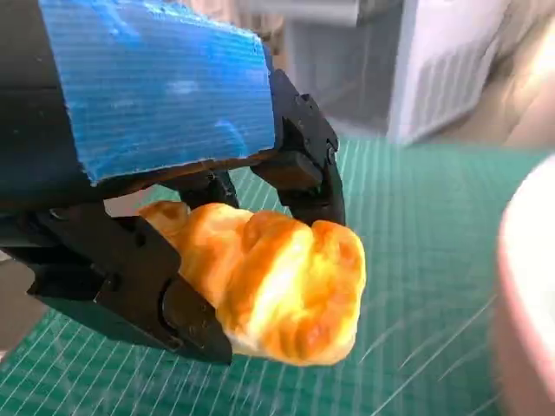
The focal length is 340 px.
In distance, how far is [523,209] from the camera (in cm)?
12.3

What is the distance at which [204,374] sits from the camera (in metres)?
0.177

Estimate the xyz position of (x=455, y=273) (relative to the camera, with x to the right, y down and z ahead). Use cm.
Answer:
(11.4, 4.0, 21.5)

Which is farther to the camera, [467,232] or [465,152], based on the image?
[465,152]

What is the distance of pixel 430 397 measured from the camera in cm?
16.1

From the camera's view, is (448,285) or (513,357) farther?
(448,285)

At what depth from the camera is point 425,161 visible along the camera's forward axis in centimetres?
31.5

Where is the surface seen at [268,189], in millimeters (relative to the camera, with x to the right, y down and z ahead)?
(-7, -18, 300)

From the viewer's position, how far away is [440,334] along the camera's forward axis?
185mm

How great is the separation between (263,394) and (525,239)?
13.3 centimetres

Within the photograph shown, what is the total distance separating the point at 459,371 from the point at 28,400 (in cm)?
22.1

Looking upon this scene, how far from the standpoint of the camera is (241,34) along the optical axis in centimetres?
7.0

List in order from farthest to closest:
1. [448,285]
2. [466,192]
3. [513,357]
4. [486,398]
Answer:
[466,192] → [448,285] → [486,398] → [513,357]

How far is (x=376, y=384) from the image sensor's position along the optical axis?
0.548 feet

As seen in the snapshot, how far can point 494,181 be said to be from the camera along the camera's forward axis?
28.3 cm

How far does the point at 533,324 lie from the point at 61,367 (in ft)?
0.719

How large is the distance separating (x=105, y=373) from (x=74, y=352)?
0.087ft

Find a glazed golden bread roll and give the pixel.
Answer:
(273, 290)
